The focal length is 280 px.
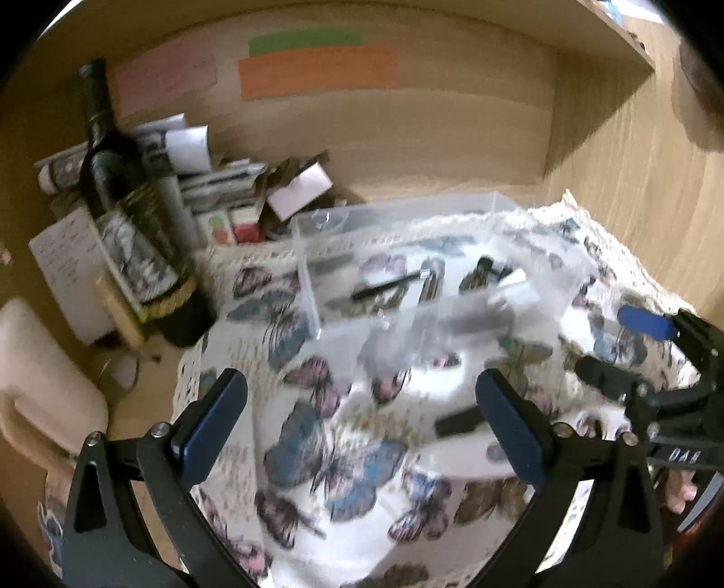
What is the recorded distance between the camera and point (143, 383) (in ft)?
0.69

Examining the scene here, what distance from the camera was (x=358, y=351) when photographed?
0.18 meters

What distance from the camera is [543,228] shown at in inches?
9.73

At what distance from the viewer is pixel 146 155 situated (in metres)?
0.16

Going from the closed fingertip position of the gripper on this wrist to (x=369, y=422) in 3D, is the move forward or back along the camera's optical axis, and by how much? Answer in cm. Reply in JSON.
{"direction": "forward", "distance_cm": 5.2}

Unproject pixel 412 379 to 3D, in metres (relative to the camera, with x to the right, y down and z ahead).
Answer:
(0.039, 0.068, 0.208)

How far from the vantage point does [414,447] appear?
0.17 metres

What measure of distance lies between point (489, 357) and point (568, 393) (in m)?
0.09

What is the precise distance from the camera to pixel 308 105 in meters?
0.29

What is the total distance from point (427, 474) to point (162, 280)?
0.834 ft

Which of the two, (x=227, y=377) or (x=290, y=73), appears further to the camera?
(x=290, y=73)

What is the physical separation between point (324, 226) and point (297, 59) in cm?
22.6

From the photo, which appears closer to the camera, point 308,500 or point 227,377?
point 227,377

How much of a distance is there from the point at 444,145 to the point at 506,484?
1.408ft

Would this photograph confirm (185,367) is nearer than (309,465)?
No

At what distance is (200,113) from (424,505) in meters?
0.46

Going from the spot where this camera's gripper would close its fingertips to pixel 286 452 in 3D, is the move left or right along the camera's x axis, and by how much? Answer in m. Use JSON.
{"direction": "left", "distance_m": 0.052}

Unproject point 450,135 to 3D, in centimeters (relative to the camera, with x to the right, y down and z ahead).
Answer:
(13.7, -24.1, 36.3)

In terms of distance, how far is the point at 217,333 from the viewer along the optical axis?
0.24 meters

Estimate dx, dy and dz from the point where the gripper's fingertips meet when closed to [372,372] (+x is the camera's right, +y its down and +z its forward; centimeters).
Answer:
(0.8, 2.5, 7.2)

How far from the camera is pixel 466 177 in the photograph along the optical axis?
16.41 inches

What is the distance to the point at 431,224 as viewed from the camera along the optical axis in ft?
1.22

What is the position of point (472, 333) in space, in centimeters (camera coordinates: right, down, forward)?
(8.8, 3.3, 20.9)

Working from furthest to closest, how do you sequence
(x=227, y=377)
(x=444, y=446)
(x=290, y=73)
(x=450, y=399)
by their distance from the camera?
(x=290, y=73) > (x=450, y=399) > (x=444, y=446) > (x=227, y=377)

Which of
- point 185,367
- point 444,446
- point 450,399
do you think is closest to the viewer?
point 444,446

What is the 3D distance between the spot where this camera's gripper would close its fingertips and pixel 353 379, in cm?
7.9

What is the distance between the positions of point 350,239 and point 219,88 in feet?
0.88
